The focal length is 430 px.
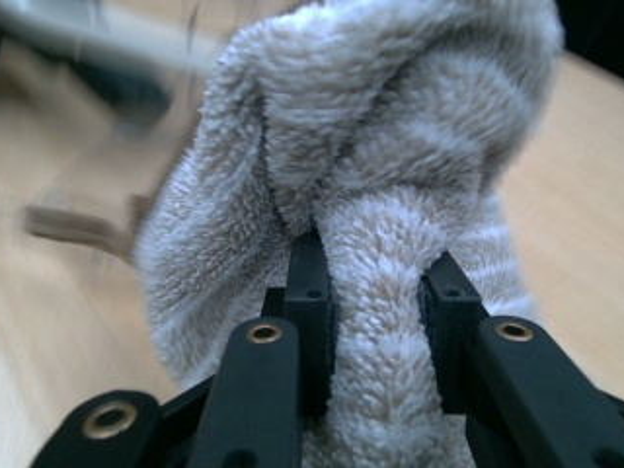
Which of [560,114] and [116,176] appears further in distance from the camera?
[560,114]

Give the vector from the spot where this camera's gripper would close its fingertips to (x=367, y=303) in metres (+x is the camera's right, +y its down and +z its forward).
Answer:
(-0.003, 0.006, -0.034)

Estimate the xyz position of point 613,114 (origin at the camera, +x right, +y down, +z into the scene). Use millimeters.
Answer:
(261, -104, 354)

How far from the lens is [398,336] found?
0.075m

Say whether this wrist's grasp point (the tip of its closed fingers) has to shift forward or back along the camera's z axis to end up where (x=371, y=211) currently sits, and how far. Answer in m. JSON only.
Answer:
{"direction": "back", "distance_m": 0.028}

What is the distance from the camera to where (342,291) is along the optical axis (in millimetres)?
81

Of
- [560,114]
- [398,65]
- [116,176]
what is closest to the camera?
[398,65]

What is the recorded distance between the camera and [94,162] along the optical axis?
0.207m

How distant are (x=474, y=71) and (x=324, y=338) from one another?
0.057 metres

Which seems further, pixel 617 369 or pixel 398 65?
pixel 617 369

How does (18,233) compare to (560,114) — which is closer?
(18,233)

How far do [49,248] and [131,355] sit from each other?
2.37 inches

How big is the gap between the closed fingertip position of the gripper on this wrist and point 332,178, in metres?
0.032

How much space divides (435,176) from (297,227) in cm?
3.1

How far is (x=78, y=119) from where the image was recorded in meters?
0.228

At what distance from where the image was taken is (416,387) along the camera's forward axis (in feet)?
0.239

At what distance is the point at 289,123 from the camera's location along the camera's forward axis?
0.080 metres

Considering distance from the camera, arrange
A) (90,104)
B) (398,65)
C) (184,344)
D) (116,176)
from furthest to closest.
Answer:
1. (90,104)
2. (116,176)
3. (184,344)
4. (398,65)

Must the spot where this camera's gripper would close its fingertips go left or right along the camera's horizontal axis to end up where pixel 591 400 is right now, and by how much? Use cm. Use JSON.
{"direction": "right", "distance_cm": 2.2}

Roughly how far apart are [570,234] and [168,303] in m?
0.223

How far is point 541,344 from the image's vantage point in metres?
0.064

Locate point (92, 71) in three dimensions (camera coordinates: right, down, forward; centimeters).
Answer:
(-9.7, -7.2, 19.1)

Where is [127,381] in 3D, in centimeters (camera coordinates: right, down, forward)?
(-6.0, 4.8, 14.1)

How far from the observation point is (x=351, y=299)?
7.9cm

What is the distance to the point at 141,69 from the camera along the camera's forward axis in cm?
18.9
